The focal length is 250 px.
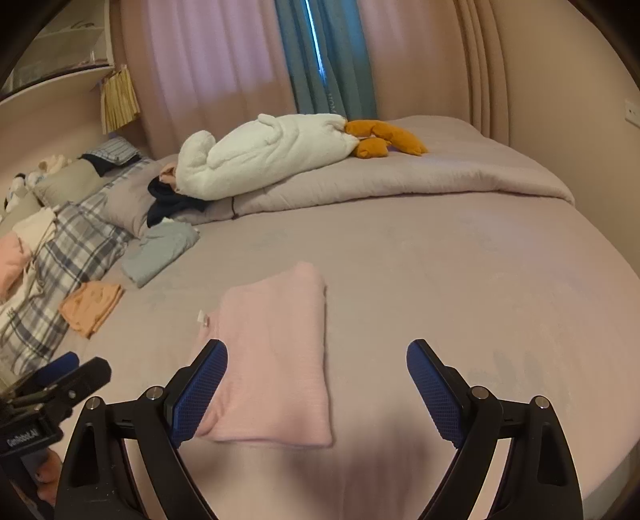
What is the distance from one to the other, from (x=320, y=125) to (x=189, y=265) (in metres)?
0.530

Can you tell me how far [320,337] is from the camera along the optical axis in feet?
1.058

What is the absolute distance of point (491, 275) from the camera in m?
0.340

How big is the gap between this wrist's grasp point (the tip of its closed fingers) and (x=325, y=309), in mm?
233

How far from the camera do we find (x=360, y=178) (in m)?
0.583

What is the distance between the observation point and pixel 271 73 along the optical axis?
98.5cm

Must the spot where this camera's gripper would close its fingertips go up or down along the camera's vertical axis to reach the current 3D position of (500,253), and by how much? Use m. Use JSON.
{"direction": "up", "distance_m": 0.076}

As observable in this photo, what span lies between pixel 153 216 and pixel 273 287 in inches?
22.93

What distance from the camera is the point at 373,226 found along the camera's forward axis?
1.676ft

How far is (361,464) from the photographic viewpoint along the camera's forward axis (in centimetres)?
19.1

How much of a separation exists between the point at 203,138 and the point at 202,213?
23.5 cm

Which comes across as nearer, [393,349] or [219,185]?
[393,349]

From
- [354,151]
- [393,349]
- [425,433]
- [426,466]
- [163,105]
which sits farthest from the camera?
[163,105]

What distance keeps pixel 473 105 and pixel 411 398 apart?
1553mm

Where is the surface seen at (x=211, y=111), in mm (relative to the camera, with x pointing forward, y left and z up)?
(1123, 638, 957)

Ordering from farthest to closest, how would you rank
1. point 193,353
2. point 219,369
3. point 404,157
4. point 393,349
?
point 404,157
point 193,353
point 393,349
point 219,369

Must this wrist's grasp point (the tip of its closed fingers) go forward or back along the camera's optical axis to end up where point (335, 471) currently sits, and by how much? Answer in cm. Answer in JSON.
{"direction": "forward", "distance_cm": 6.0}

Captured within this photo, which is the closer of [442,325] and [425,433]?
[425,433]

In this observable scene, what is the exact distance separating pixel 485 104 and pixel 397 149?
0.929 m

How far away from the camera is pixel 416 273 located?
385 mm

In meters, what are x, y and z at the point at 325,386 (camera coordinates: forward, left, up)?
(0.268, -0.008, -0.132)

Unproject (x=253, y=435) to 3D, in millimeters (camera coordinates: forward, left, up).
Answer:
(230, 75, -183)

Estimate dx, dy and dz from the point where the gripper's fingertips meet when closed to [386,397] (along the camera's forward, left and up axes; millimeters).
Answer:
(114, -74, -100)

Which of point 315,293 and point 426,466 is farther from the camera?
point 315,293

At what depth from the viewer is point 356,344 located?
0.305 meters

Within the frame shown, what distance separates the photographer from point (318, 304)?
0.365m

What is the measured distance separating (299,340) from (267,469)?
6.87 inches
